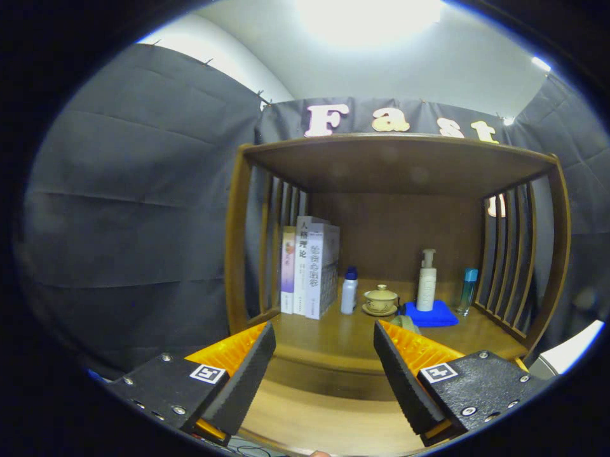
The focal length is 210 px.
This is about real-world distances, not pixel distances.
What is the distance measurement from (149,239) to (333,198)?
2.443 ft

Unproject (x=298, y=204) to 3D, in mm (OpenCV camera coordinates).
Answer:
(-18, -74, 545)

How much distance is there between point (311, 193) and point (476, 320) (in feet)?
2.049

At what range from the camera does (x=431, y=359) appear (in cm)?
7.0

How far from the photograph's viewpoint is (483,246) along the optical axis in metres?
0.420

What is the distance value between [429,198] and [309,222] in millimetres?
356

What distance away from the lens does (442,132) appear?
93.6 cm

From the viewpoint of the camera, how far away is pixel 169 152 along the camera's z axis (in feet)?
2.422

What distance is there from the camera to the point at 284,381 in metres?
0.211

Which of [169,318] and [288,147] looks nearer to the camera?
[288,147]

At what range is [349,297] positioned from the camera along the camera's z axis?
45.9 cm

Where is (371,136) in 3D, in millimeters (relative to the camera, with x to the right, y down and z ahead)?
(87, -145, 246)

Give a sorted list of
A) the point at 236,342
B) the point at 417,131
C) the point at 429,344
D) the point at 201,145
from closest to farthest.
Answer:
the point at 429,344 < the point at 236,342 < the point at 201,145 < the point at 417,131

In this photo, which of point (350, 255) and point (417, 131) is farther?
point (417, 131)

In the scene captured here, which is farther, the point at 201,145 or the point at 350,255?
the point at 201,145

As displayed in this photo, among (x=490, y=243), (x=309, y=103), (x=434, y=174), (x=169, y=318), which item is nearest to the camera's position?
(x=434, y=174)

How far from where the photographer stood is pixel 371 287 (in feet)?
1.827

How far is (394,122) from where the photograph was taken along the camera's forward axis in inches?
41.58

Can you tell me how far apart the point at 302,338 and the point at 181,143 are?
1025mm

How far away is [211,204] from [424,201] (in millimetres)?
906

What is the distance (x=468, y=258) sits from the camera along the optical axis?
455 millimetres

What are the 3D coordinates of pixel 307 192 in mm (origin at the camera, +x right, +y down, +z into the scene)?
(6, -126, 619)

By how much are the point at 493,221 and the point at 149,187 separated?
1191mm
